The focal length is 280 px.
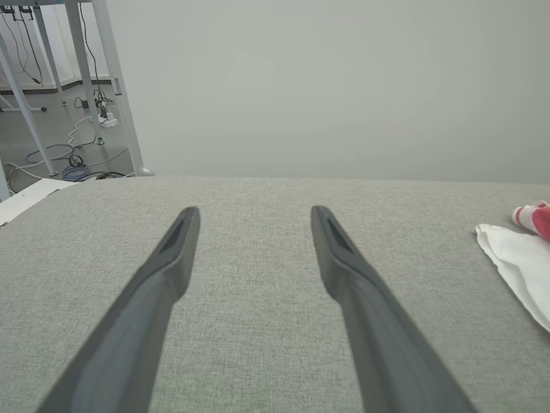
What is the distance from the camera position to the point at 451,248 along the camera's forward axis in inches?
11.07

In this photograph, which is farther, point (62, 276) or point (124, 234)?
point (124, 234)

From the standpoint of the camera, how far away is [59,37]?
2135mm

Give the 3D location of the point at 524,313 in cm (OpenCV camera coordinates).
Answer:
(18.8, 8.1, 22.5)

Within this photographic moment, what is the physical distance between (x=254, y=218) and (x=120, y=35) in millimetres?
476

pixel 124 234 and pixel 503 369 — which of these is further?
pixel 124 234

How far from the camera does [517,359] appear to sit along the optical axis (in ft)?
0.643

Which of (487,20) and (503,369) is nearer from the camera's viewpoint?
(503,369)

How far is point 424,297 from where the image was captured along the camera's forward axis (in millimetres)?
232

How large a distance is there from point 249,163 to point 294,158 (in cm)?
10.3

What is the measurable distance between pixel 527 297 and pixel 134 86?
668 millimetres

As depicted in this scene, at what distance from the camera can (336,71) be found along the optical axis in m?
0.536

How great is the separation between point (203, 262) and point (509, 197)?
1.303 ft

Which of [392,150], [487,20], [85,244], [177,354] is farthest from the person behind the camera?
[392,150]

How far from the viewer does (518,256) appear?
10.73 inches

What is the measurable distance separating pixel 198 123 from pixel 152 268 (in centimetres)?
57.5

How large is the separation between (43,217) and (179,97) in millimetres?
357

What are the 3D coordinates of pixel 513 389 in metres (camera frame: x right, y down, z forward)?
(0.146, 0.112, 0.181)

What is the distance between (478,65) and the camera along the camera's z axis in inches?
21.00

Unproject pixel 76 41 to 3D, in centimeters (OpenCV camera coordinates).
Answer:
(-88.5, -74.4, 110.8)

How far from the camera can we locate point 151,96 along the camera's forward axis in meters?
0.559

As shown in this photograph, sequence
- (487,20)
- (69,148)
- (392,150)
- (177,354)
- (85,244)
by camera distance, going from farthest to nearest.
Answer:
(69,148), (392,150), (487,20), (85,244), (177,354)

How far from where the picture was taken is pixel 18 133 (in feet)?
4.971
